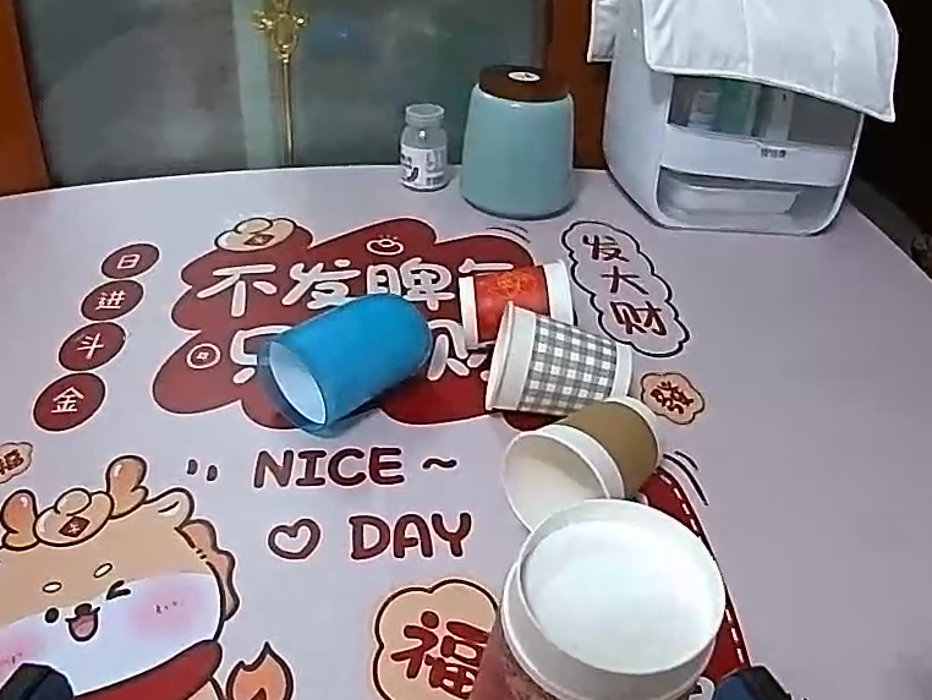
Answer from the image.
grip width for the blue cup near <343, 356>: 0.066m
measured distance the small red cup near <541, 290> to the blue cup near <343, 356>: 0.151m
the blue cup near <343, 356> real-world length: 0.113m
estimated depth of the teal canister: 0.635m
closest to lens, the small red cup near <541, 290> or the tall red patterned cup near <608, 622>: The tall red patterned cup
